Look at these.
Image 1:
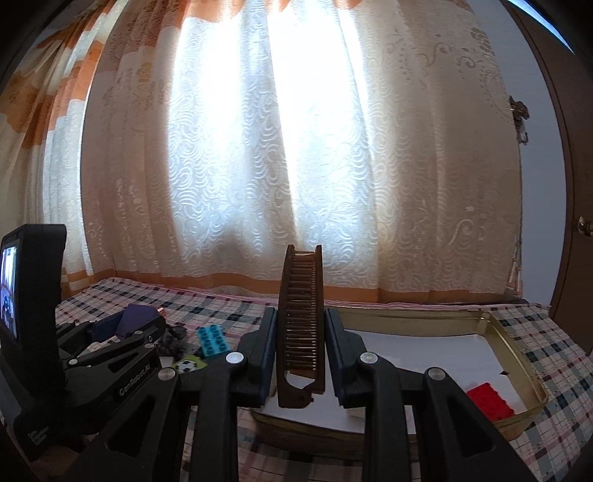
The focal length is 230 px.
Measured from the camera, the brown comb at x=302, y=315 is 11.8 cm away.
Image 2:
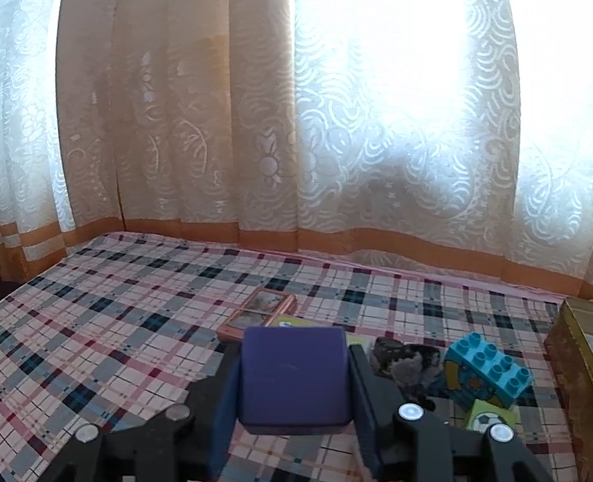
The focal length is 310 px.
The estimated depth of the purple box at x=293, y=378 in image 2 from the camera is 9.8 cm.
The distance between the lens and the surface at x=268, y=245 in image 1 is 42.1 cm.
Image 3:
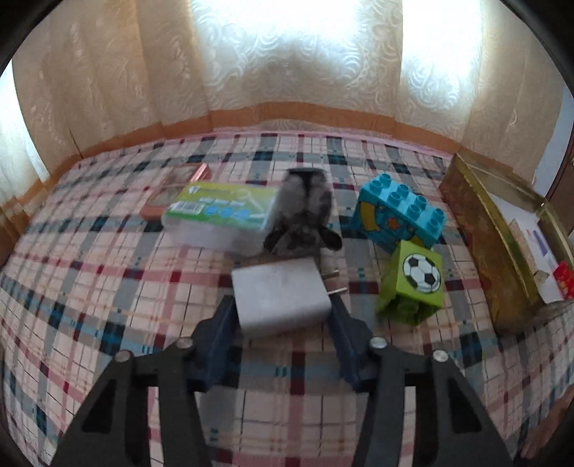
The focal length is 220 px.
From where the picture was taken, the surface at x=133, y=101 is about 23.2 cm away.
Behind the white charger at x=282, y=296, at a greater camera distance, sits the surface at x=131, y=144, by 18.4 cm.
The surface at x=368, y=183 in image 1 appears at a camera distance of 35.1 cm.
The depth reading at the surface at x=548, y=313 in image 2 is 27.8 cm.
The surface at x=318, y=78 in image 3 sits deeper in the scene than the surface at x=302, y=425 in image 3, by 15.2 cm.
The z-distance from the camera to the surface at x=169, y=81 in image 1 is 34.2 cm.
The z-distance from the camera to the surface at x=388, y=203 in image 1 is 37.3 cm.
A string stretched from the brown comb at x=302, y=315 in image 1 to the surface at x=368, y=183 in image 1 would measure 30.1 cm.
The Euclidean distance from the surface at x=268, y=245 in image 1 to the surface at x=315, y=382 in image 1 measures 34.2 cm.
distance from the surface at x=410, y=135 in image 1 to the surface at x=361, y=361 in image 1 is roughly 38.0 cm
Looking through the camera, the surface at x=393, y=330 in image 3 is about 11.5 cm away.
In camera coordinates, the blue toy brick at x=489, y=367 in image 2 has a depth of 16.6 cm.
